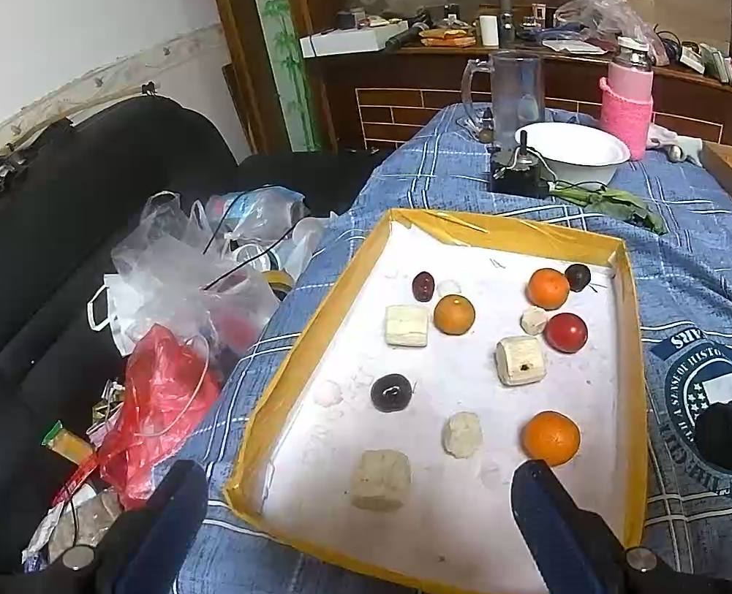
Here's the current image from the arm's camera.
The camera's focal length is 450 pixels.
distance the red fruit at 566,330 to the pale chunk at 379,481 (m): 0.18
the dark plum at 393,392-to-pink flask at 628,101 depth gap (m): 0.22
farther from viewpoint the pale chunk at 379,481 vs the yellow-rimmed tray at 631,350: yellow-rimmed tray
